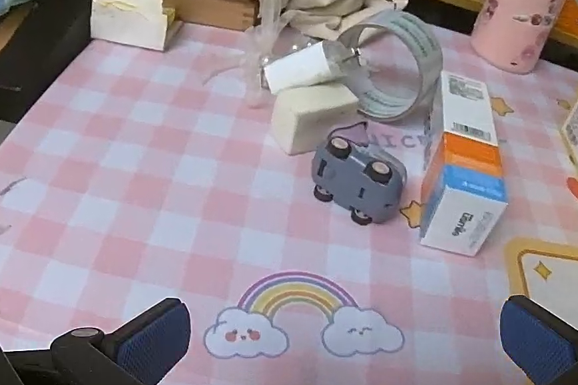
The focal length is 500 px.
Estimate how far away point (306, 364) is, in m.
0.24
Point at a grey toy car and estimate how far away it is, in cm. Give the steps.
Position in the image: (359, 179)
Edges: (315, 153), (399, 204)
Apparent size = √((399 - 315)² + (204 - 153)²) = 98 px
True size ≈ 6.2 cm
Depth = focal length × true size / apparent size = 500 × 6.2 / 98 = 31.6 cm
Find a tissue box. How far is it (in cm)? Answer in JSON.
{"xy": [133, 18], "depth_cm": 39.4}
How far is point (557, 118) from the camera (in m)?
0.50
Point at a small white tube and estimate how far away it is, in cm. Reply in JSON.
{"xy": [298, 68], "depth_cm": 34.7}
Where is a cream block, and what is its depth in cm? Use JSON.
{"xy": [313, 116], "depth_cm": 33.6}
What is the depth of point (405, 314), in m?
0.28
